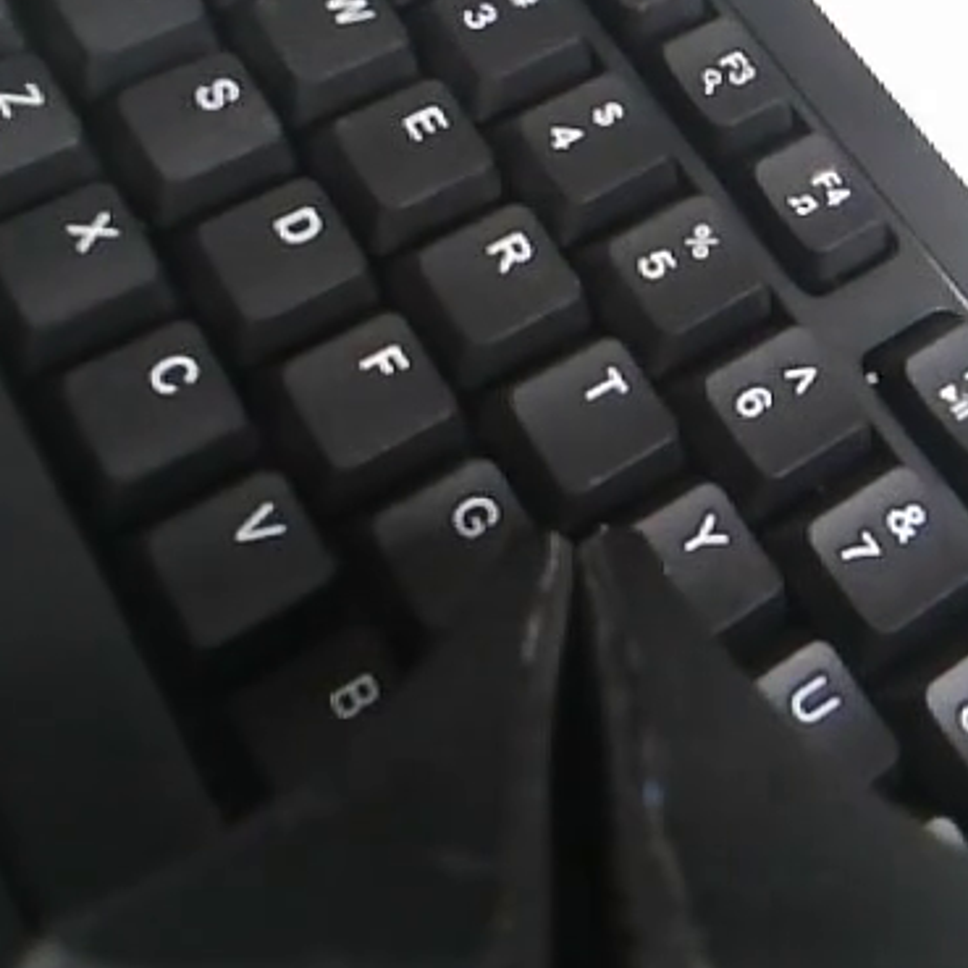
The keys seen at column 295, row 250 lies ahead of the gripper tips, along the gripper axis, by thirty-three millimetres.
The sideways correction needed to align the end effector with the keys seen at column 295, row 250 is twenty-nine millimetres to the left.
